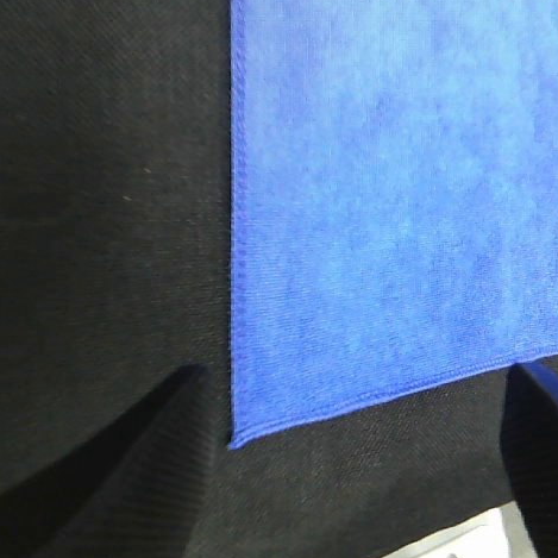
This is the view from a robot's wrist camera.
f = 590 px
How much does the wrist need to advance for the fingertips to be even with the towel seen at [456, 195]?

The towel seen at [456, 195]: 0.166 meters.

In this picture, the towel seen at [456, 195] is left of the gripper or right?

Right.

